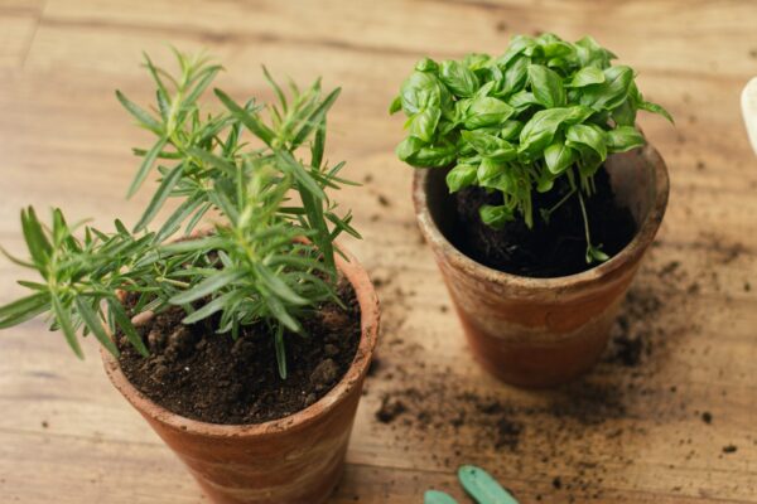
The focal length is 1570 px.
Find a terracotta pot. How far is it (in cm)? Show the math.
Position in the image: (544, 305)
Edges: (463, 328), (663, 214)
Apparent size = √((663 − 463)² + (328 − 214)²) = 230 px
Actual size ≈ 11.3 cm
Distance = focal length × actual size / apparent size = 1570 × 11.3 / 230 = 77.1 cm
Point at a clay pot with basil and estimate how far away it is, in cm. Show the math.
Position in the image: (534, 197)
Edges: (516, 35), (554, 383)
Apparent size = √((554 − 516)² + (383 − 35)²) = 350 px
Actual size ≈ 16.5 cm
Distance = focal length × actual size / apparent size = 1570 × 16.5 / 350 = 74.0 cm
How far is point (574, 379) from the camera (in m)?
0.837
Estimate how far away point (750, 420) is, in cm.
81.1
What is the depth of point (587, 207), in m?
0.772
